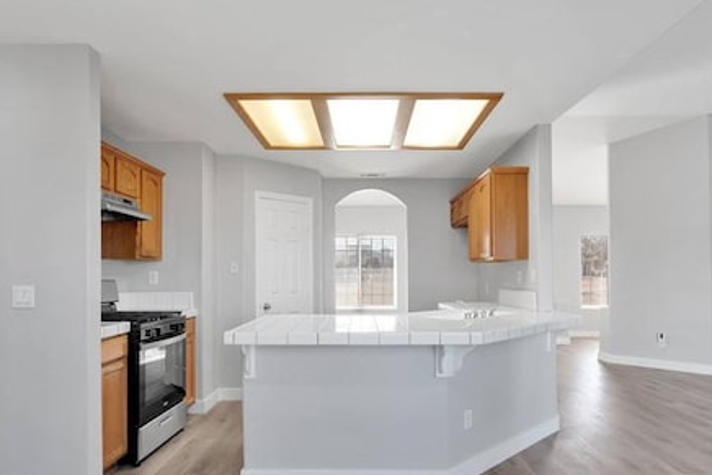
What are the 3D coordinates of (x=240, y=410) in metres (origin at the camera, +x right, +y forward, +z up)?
(-1.00, 4.50, -1.51)

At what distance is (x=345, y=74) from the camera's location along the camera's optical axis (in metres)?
3.14

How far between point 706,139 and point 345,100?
439 centimetres

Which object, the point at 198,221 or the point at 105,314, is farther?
the point at 198,221

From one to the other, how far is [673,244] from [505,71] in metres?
4.16

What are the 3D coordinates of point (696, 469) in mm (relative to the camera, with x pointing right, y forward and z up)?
(2009, 3026, -1370)

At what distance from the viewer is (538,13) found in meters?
2.48

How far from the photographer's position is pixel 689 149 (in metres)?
5.91

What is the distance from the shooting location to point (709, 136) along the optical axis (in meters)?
5.74

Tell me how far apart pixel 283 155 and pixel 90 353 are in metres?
3.01

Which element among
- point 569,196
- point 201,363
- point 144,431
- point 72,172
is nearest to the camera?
point 72,172

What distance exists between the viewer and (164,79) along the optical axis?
325 centimetres

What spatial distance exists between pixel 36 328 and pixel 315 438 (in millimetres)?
1537

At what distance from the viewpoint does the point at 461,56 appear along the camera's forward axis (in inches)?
115

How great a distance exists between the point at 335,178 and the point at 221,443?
145 inches

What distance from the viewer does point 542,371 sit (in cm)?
371

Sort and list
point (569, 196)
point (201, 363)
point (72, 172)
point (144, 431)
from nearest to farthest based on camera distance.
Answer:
point (72, 172) < point (144, 431) < point (201, 363) < point (569, 196)

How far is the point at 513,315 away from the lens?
3.65m

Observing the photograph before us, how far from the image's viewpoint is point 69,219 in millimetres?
2677

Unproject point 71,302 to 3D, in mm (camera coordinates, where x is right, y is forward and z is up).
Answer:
(-1434, 2641, -332)

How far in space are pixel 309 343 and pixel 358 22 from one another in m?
1.56

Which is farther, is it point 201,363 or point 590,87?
point 201,363

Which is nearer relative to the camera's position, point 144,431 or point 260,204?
point 144,431
